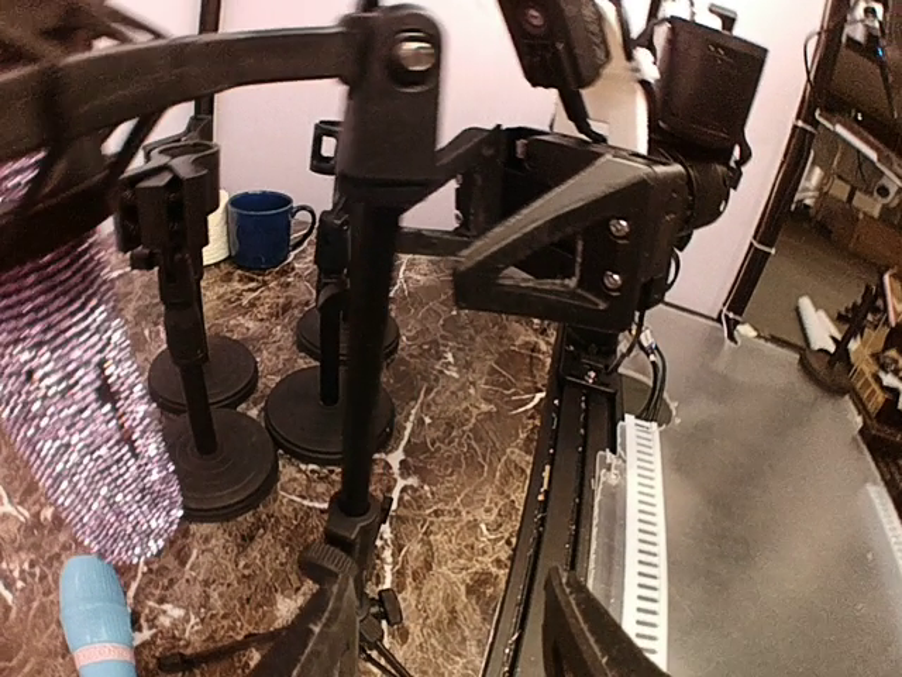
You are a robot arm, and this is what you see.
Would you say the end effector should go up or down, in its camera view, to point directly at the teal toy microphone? down
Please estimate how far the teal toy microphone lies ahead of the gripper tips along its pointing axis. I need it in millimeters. 48 millimetres
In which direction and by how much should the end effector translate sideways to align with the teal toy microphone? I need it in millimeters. 194 millimetres left
